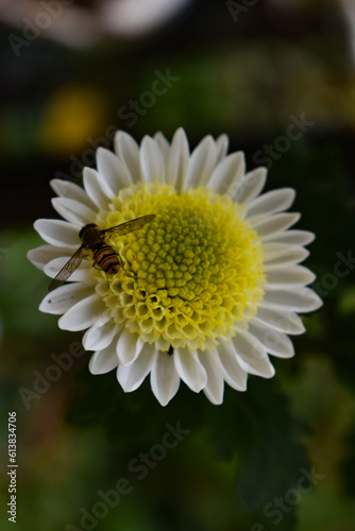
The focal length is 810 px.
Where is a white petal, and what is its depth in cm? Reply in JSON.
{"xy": [178, 160], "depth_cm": 10.3}
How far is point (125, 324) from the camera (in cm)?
9.7
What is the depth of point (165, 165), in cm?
10.4
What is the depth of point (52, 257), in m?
0.098
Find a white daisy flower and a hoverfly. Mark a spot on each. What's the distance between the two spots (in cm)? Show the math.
White daisy flower: at (180, 267), depth ≈ 9.8 cm
Hoverfly: at (99, 249), depth ≈ 9.3 cm
Gap across the image ≈ 1.0 cm
Depth gap = 9.8 - 9.3 = 0.5 cm
Distance = √(gap across the image² + depth gap²) = √(1.0² + 0.5²) = 1.1 cm
